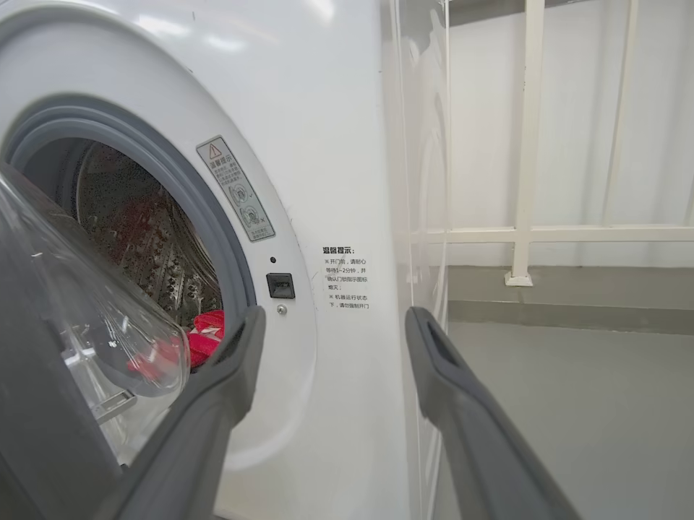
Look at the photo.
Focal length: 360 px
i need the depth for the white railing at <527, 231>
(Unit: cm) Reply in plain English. In this image, the depth of the white railing at <527, 231> is roughly 106.3 centimetres.
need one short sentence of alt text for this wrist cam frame A gripper in front of an open white front-loading washing machine with something red inside.
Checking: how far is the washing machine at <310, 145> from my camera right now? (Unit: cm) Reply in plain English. In this image, the depth of the washing machine at <310, 145> is roughly 21.7 centimetres.
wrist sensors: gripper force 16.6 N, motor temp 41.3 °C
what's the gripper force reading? 16.6 N
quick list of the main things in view washing machine, open door, red item, gripper fingers, railing, grey floor
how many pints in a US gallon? 8 pints
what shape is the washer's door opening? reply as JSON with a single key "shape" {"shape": "round"}
